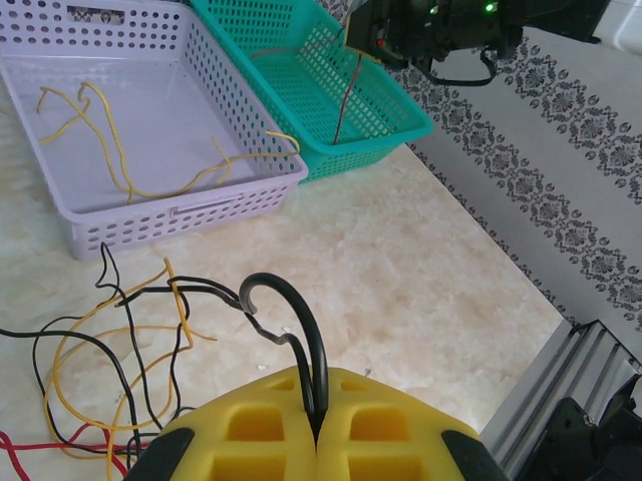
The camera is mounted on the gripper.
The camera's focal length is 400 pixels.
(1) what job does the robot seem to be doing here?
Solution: It looks like it's sorting wires by colour into baskets.
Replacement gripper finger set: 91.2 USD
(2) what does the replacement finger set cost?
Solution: The replacement gripper finger set costs 91.2 USD.
(3) Which is farther out, the spot at (467,284) or the lilac basket at (201,204)?
Solution: the spot at (467,284)
(4) The spot at (124,35) to the spot at (280,112), how far?
Solution: about 26.2 centimetres
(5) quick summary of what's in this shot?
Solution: A yellow gripper holds a black cable above a pale marbled tabletop, with a tangle of black, yellow and red wires on the left and lilac and teal plastic baskets behind.
(6) Estimate, in the real 3D scene, the distance from the lilac basket at (201,204) to the desk at (421,281).
Solution: about 32.1 centimetres
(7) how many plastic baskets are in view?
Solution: Two
(8) At what distance from the camera does the desk at (421,281) appear?
Solution: about 54.8 centimetres
